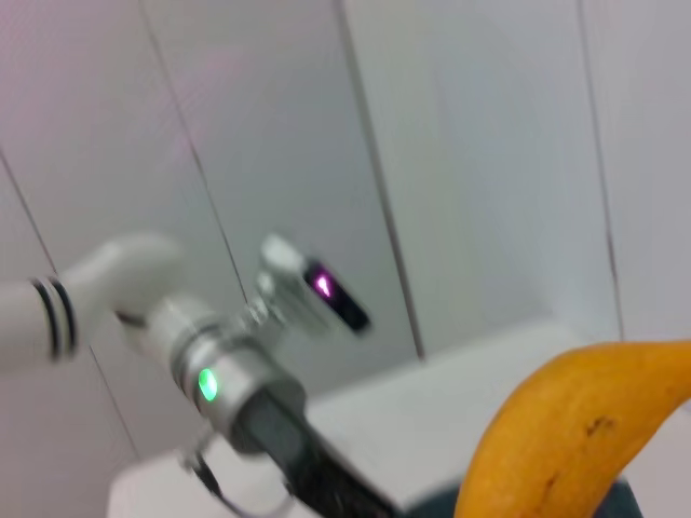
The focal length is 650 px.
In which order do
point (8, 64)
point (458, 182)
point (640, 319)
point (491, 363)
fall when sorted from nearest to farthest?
point (640, 319) → point (491, 363) → point (458, 182) → point (8, 64)

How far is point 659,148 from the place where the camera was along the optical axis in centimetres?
53.5

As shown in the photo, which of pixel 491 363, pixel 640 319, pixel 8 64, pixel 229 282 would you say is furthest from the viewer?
pixel 229 282

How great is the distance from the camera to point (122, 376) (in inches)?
60.74

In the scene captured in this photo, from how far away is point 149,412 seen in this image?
5.196 ft

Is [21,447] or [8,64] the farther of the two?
[21,447]

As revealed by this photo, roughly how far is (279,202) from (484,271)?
0.575 metres

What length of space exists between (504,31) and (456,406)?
1.374 feet

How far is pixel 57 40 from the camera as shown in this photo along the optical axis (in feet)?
4.149

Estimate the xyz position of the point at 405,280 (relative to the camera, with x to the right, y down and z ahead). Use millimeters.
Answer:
(124, 44, 1531)

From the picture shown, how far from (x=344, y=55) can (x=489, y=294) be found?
0.622 meters

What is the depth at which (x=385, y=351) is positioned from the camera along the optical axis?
63.72 inches

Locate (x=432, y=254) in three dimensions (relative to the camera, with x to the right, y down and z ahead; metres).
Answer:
(0.153, -0.014, 1.251)

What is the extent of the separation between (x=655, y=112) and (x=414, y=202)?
741 millimetres

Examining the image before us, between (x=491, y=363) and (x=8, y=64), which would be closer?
(x=491, y=363)

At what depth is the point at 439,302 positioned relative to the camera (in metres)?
1.315

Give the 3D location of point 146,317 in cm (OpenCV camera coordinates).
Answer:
(-17.2, 4.7, 54.9)

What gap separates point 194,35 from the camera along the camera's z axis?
1.298 metres

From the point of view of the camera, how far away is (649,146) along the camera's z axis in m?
0.546

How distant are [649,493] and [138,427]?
129.7 centimetres

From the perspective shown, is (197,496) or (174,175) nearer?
(197,496)

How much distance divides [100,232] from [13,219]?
0.561ft

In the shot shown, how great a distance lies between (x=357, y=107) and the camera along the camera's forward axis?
1393mm
